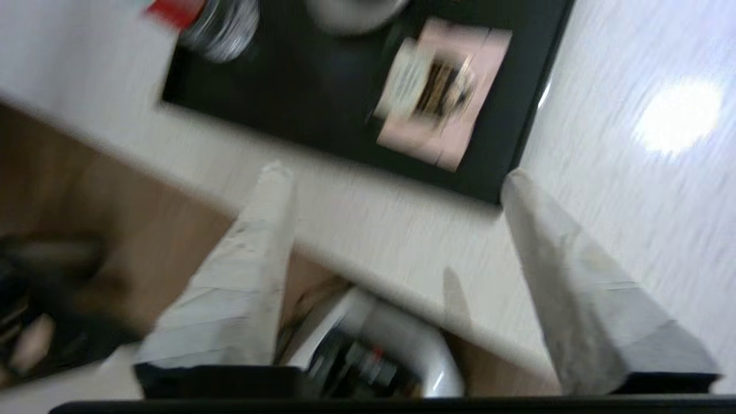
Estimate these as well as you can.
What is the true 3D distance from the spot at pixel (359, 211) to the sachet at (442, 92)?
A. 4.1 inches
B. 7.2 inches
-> A
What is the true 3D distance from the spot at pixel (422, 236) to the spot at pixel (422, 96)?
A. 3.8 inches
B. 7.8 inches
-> A
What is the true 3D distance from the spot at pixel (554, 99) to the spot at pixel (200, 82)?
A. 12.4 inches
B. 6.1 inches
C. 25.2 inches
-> A
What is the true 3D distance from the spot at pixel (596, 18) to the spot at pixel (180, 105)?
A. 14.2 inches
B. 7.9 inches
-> A
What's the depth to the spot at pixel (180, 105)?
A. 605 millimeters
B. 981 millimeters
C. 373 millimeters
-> C
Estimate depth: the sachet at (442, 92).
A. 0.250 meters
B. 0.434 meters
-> A
